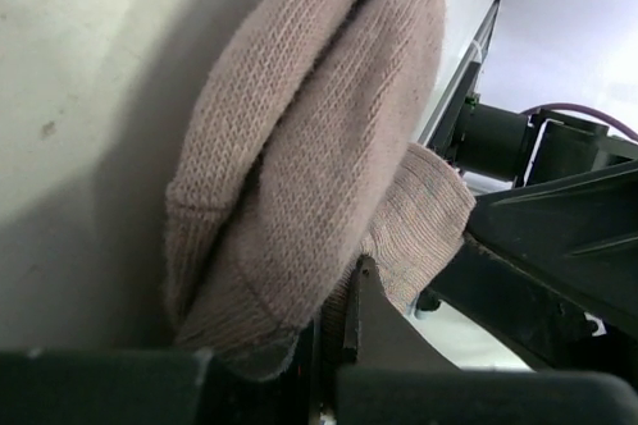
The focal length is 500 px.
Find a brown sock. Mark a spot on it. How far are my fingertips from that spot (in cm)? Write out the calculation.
Where the fingertips would meet: at (343, 265), depth ≈ 14.9 cm
Brown sock: at (255, 80), depth ≈ 7.6 cm
Forward = object depth − fingertip depth = 7.6 − 14.9 = -7.3 cm
Right of the fingertips ≈ -1.0 cm
Down from the fingertips ≈ -3.7 cm
Straight-line distance = √(forward² + right² + down²) = √((-7.3)² + (-1.0)² + (-3.7)²) = 8.2 cm
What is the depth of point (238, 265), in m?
0.082
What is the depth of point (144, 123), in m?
0.067
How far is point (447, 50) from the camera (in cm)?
33.4
